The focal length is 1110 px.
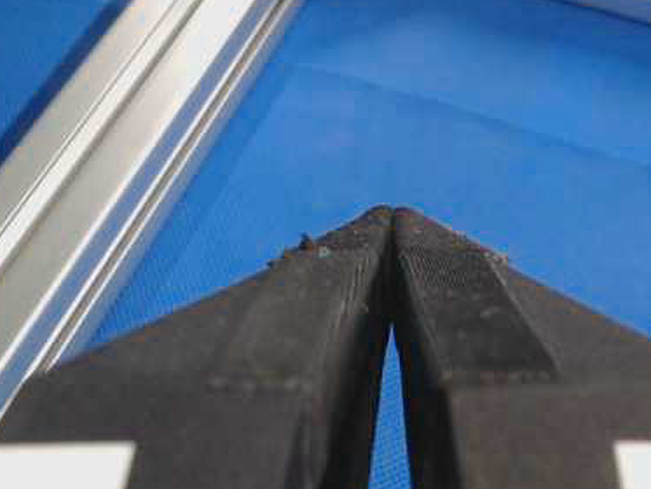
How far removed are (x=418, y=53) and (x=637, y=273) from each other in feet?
0.301

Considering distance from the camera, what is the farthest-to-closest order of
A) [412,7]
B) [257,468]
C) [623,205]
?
[412,7] > [623,205] > [257,468]

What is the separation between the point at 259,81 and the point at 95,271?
0.082 meters

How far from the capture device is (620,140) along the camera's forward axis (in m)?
0.295

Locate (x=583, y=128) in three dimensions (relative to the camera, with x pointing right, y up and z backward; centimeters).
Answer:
(7.0, 3.1, -29.7)

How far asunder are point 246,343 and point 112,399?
0.015m

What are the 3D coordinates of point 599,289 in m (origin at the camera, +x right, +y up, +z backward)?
(0.066, -0.011, -0.264)

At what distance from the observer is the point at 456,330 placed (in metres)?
0.091

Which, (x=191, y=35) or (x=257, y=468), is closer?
(x=257, y=468)

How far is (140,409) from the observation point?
7.5cm

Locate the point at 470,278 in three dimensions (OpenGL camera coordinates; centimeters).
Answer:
(1.4, -0.3, -11.0)

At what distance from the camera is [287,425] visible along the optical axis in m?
0.072

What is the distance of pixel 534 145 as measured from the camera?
0.960ft

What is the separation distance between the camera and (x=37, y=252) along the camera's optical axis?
24.3 cm

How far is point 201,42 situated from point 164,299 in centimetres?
6.8

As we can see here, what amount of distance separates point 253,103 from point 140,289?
66 millimetres

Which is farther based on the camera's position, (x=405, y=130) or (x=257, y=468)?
(x=405, y=130)

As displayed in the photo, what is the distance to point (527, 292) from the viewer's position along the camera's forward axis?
0.338ft

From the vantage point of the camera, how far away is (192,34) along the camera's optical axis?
28.6 cm

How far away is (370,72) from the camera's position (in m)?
0.309

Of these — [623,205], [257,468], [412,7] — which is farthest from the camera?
[412,7]

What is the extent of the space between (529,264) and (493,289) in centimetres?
16.7

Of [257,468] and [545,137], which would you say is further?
[545,137]
